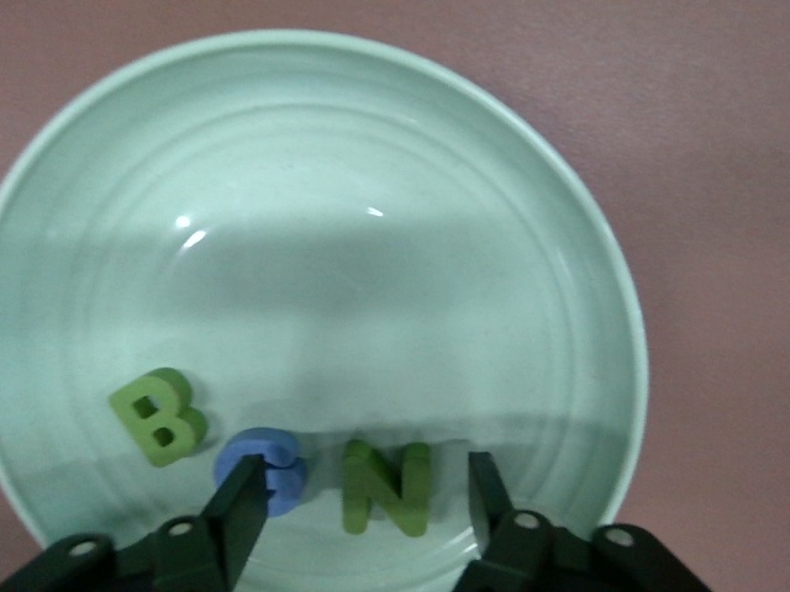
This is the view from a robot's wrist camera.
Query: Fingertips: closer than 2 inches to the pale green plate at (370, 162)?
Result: No
